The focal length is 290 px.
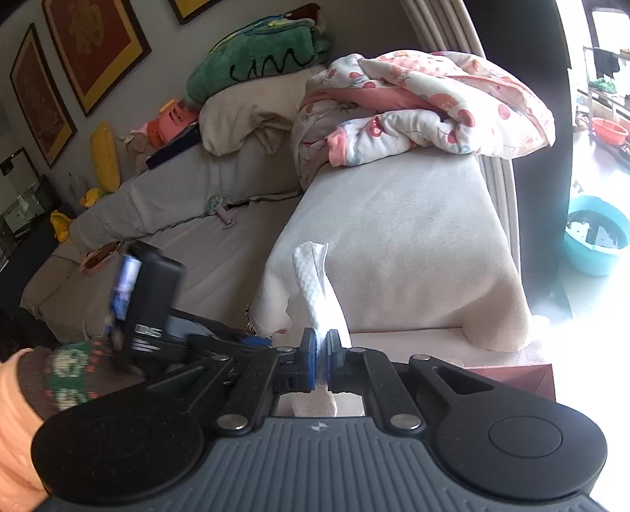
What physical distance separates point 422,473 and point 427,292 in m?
0.23

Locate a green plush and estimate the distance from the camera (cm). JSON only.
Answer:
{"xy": [260, 52], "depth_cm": 64.5}

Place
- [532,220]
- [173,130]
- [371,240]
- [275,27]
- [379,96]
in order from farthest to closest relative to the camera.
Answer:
[173,130] → [532,220] → [275,27] → [379,96] → [371,240]

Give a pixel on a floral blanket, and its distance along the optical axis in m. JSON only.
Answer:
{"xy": [424, 102], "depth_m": 0.321}

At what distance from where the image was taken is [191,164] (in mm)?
983

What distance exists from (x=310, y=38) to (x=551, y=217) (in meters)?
0.86

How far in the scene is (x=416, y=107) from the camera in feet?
1.09

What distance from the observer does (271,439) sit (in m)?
0.05

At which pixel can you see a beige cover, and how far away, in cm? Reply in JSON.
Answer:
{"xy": [393, 235], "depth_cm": 26.1}

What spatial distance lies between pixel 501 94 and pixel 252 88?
0.67 metres

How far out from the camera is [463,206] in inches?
9.91

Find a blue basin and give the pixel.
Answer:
(594, 239)

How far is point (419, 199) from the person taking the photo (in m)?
0.28

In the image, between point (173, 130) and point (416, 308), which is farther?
point (173, 130)

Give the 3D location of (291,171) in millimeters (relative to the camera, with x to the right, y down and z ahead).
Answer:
(-86, -302, 885)

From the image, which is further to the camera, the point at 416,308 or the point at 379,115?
the point at 379,115

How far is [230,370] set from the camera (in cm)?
8.4

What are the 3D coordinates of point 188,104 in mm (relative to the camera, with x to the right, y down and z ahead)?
(-540, -670, 986)

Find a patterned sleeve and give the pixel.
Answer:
(66,374)

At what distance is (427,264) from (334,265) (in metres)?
0.09

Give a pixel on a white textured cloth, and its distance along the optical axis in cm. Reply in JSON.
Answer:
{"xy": [315, 276], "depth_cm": 14.2}

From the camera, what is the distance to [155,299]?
16.5cm

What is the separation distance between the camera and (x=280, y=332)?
37.5 centimetres
